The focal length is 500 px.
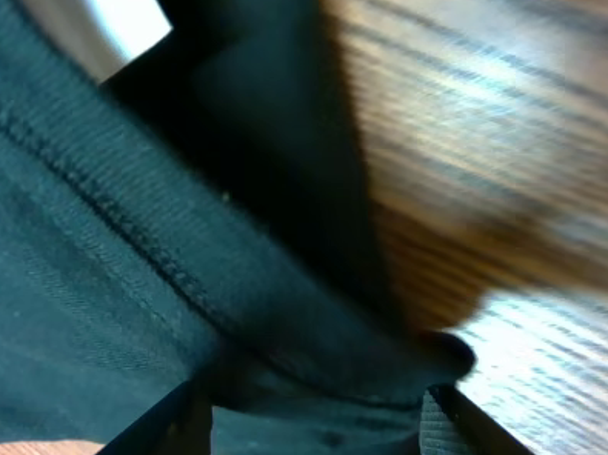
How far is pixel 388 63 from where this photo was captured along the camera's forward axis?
10.5 centimetres

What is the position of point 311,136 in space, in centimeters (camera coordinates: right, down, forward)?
(0.2, -2.1, 11.3)

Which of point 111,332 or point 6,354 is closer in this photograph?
point 111,332

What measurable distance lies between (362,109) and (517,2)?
1.45 inches

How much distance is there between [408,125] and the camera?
0.108m

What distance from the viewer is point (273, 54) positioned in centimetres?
10.8

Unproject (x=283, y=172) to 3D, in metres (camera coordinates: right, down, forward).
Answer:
(-0.005, -0.013, 0.117)

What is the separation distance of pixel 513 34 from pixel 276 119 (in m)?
0.051

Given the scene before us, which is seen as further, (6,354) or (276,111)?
(6,354)

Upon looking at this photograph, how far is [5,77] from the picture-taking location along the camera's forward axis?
3.90 inches

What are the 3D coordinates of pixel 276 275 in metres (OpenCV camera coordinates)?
(-0.006, 0.011, 0.110)

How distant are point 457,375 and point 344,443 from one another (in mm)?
34

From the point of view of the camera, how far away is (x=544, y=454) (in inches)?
4.75

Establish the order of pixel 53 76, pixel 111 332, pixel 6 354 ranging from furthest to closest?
pixel 6 354 > pixel 111 332 > pixel 53 76

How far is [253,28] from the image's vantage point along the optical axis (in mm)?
107

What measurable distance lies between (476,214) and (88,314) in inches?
4.04

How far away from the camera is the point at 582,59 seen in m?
0.088

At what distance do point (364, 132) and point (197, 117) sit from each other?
39mm

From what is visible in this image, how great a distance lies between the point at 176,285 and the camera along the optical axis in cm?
11.0

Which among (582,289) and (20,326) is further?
(20,326)

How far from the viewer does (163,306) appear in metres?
0.115

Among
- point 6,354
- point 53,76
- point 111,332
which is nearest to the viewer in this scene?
point 53,76

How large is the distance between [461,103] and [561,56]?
0.065ft
